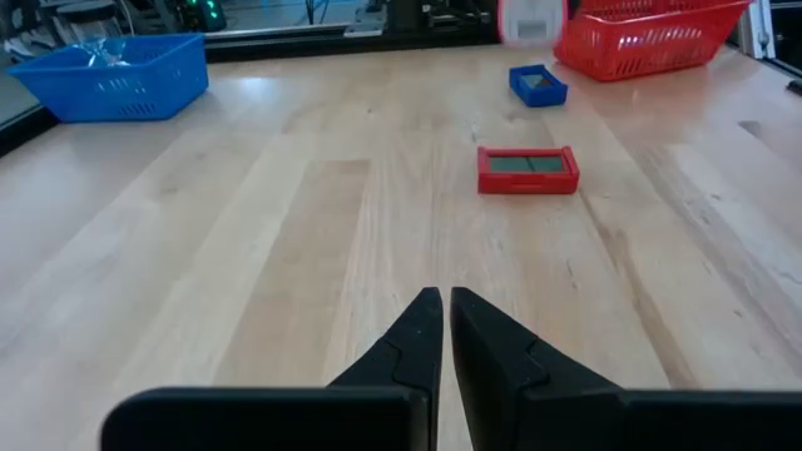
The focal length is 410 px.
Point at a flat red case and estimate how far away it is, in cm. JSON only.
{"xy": [526, 169], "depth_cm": 25.9}
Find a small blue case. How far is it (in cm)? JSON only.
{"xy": [538, 83], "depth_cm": 37.4}
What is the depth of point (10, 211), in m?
0.295
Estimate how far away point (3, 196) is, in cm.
31.3
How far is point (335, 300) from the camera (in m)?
0.203
